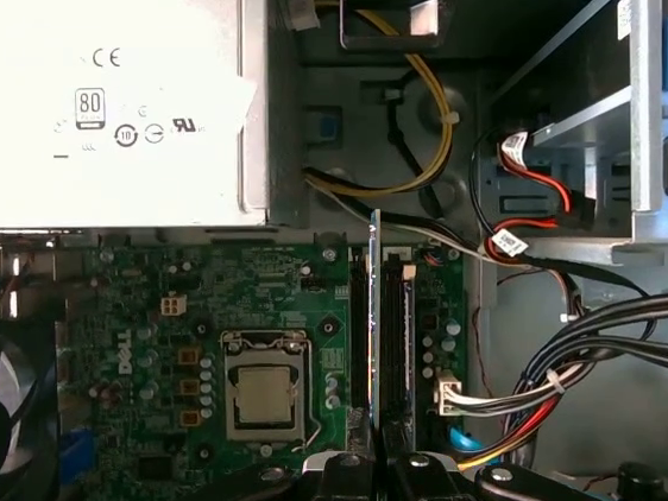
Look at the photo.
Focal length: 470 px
Seen from the camera, the processor socket at pixel x=266, y=386 lies further off than the silver power supply at pixel x=112, y=84 by about fourteen centimetres.
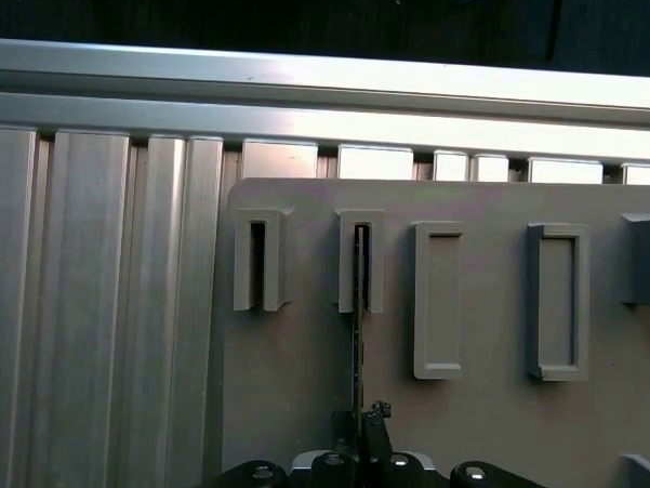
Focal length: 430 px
Seen from the camera, the spot at pixel x=587, y=50 lies further off than the empty pocket at pixel x=259, y=262 by about eighty-six centimetres.
